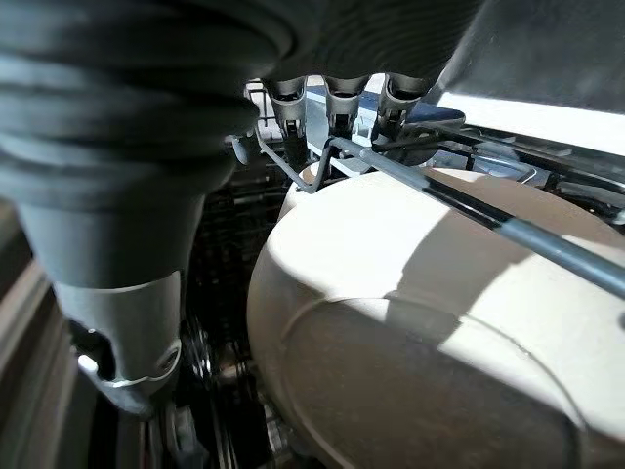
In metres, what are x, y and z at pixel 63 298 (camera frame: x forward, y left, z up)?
(0.074, 0.056, -0.012)

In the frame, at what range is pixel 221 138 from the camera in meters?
0.062

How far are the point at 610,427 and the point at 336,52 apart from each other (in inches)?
5.16

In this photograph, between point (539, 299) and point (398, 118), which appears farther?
point (398, 118)

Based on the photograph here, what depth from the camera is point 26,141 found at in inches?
1.95

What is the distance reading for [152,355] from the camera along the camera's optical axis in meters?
0.095

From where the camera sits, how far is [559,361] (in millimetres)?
96

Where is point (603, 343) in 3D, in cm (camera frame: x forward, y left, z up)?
(9.3, -9.3, -2.9)

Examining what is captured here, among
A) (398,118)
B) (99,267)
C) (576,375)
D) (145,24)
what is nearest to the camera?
(145,24)

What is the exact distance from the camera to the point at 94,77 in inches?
1.78

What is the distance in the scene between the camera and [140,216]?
6.2cm

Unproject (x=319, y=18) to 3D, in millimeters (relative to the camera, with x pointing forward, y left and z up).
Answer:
(67, -5, 50)

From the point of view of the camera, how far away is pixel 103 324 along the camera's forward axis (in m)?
0.078

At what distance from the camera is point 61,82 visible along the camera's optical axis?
1.76 inches

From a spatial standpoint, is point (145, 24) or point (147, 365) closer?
point (145, 24)

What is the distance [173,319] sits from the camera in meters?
0.092

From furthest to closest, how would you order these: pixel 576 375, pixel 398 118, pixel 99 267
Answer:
pixel 398 118 > pixel 576 375 > pixel 99 267

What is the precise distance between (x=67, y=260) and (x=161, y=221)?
0.021 metres

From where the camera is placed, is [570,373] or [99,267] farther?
[570,373]

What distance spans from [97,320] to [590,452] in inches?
6.18

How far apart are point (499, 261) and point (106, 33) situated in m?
0.124

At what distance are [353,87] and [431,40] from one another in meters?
0.048

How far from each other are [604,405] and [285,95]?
0.527 ft
